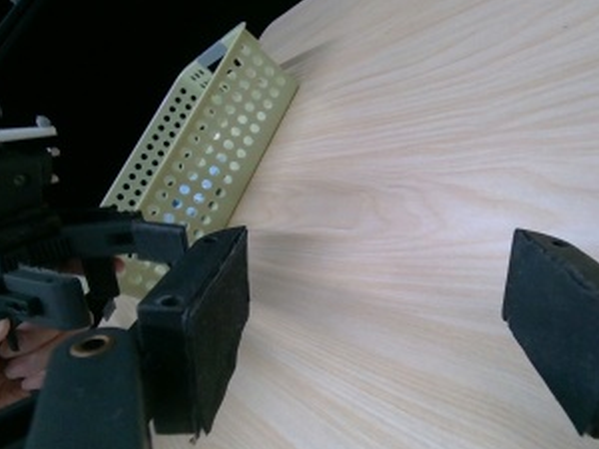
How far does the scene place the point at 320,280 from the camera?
0.894 ft

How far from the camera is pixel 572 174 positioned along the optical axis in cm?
17.1

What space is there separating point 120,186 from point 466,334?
498mm

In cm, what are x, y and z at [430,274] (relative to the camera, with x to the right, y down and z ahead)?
(6.3, 2.4, 20.6)

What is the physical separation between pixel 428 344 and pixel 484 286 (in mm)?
35

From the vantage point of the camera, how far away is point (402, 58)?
32.8cm

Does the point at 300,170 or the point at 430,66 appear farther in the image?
the point at 300,170

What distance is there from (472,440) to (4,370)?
10.62 inches

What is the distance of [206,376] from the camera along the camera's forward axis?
73mm

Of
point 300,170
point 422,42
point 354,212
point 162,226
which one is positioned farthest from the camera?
point 300,170

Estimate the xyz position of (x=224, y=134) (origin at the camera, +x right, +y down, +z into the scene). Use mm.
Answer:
(-71, -87, 427)

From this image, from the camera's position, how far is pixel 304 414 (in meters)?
0.226

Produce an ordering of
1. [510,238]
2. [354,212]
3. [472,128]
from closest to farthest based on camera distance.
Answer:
1. [510,238]
2. [472,128]
3. [354,212]

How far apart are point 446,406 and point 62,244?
233 millimetres

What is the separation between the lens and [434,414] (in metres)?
0.169

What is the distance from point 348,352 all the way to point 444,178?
106 millimetres

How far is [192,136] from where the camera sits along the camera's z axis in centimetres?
41.0

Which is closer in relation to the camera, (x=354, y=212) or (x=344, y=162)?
(x=354, y=212)

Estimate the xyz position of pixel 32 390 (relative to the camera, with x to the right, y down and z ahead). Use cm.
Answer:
(-16.8, 10.5, 28.8)

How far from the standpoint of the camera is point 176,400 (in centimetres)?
6.9

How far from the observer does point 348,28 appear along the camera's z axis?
448 mm

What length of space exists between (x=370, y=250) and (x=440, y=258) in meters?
0.051

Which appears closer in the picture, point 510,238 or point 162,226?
point 510,238
